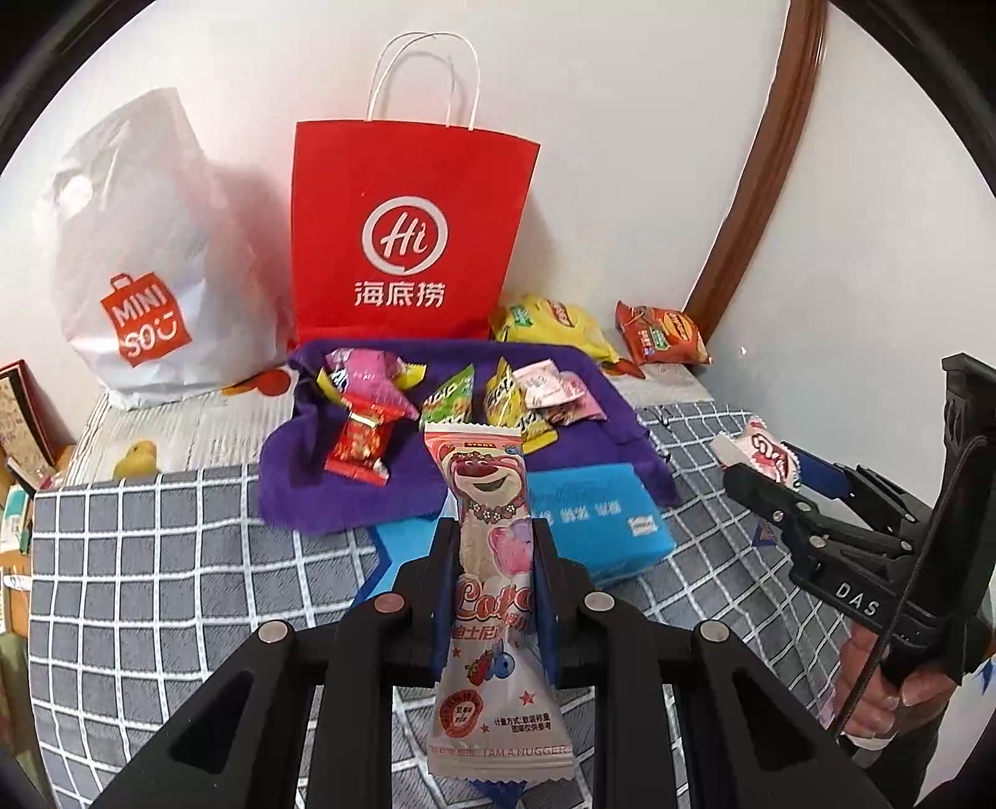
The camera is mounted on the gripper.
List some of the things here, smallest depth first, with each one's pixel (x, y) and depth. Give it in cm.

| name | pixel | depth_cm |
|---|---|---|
| pink snack packet | [497, 716] | 7.5 |
| pink snack packet | [756, 447] | 15.9 |
| purple cloth | [295, 491] | 24.0 |
| blue box | [603, 518] | 25.5 |
| red candy packet | [358, 450] | 29.4 |
| pink snack packet | [368, 374] | 31.0 |
| red paper bag | [399, 229] | 32.3 |
| green snack packet | [451, 402] | 32.8 |
| yellow snack packet | [504, 402] | 34.5 |
| pink snack packet | [543, 385] | 34.9 |
| pink snack packet | [585, 406] | 38.4 |
| yellow snack packet | [534, 318] | 48.6 |
| orange snack bag | [650, 334] | 57.0 |

